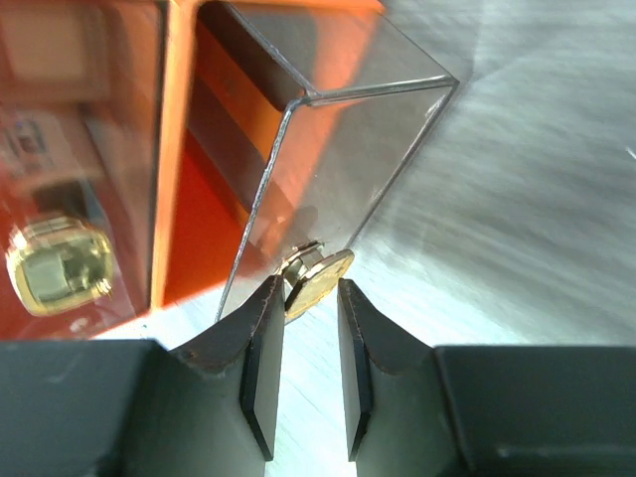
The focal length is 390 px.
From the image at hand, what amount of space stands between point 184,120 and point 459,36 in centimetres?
8.8

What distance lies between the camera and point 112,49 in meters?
0.09

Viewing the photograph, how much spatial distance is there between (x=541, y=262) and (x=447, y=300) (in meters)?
0.04

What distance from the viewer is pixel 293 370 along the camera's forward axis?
273mm

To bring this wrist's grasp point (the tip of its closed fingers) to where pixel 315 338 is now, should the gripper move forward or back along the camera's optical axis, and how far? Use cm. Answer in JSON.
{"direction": "forward", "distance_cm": 8.8}

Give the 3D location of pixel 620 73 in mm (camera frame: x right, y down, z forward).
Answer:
(72, -39, 92)

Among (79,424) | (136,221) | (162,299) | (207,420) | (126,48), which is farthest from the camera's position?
(162,299)

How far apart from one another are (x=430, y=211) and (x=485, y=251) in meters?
0.03

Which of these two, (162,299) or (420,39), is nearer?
(420,39)

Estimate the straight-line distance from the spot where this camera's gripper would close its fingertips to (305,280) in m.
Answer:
0.02

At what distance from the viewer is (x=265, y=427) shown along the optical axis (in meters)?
0.09

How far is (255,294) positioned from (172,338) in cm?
44.6

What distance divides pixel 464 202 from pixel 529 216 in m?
0.02

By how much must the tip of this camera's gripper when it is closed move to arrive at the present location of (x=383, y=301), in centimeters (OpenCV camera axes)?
(3.2, 1.2, 3.2)

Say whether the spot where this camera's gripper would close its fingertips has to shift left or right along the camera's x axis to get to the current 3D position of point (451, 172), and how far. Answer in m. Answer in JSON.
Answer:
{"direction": "right", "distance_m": 0.048}

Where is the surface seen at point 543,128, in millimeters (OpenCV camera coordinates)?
(63, -31, 108)

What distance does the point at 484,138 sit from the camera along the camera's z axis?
12.2 cm

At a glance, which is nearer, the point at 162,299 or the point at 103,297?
the point at 103,297

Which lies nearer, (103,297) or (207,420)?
(207,420)

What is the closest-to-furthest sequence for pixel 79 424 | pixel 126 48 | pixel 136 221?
pixel 79 424
pixel 126 48
pixel 136 221

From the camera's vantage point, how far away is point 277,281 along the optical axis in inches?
5.32

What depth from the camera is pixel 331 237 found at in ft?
0.51

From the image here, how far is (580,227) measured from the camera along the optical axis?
0.11 metres

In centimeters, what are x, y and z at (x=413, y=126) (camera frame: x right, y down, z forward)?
(3.1, -3.6, 12.6)

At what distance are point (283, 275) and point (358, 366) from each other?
6.8 centimetres

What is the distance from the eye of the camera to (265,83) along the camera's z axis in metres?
0.18

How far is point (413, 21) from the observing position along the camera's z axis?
126 millimetres
